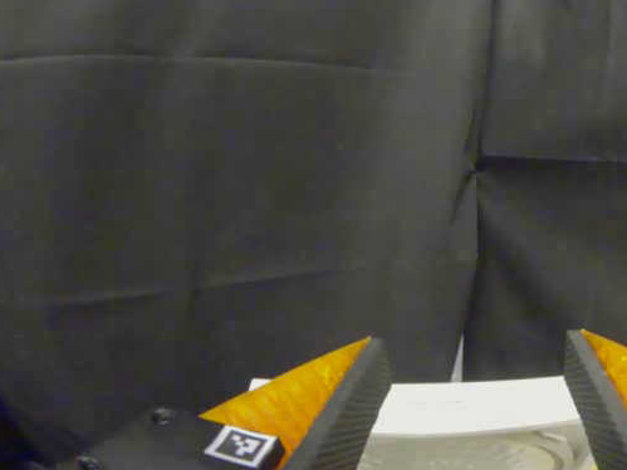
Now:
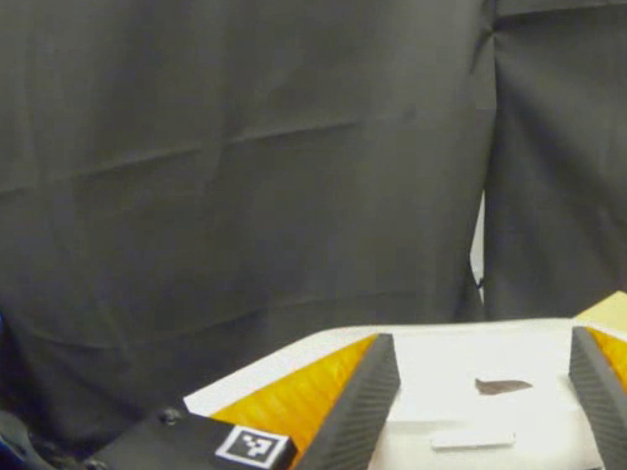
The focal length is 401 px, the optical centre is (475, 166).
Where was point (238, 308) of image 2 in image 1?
hidden
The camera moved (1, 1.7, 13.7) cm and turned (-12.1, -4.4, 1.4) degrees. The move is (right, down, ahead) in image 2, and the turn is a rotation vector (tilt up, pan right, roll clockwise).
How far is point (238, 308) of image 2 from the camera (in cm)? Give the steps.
Match in image 1: hidden, so can't triangulate
Estimated depth ≈ 52.2 cm
